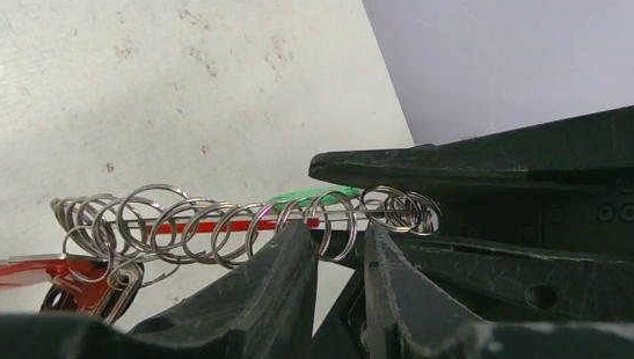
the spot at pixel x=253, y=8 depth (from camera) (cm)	44.8
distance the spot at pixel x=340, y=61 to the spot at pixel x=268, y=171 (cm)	21.7
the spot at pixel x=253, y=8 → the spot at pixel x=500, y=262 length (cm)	35.5
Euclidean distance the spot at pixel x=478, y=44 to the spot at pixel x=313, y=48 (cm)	27.5
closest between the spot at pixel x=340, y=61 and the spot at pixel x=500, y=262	spot at pixel x=500, y=262
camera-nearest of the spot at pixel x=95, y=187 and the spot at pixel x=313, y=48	spot at pixel x=95, y=187
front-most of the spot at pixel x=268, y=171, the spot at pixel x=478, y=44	spot at pixel x=268, y=171
